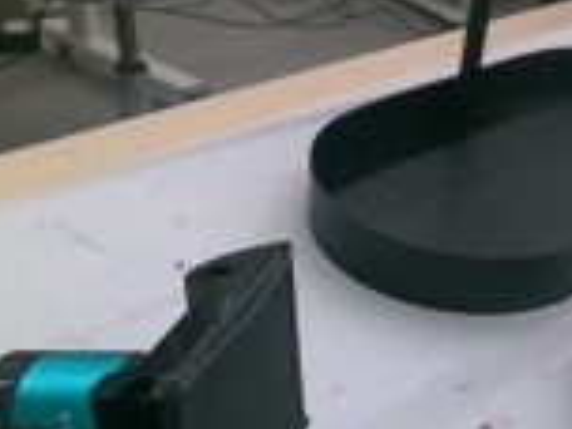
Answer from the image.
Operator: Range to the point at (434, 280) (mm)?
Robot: About 336 millimeters
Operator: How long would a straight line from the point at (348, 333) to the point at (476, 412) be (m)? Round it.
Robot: About 0.06 meters
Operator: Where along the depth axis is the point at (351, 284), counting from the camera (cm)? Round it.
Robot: About 36 centimeters
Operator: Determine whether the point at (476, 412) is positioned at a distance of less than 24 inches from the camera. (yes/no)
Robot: Yes
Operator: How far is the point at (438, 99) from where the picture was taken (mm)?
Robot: About 473 millimeters
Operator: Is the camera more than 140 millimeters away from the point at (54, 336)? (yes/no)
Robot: Yes
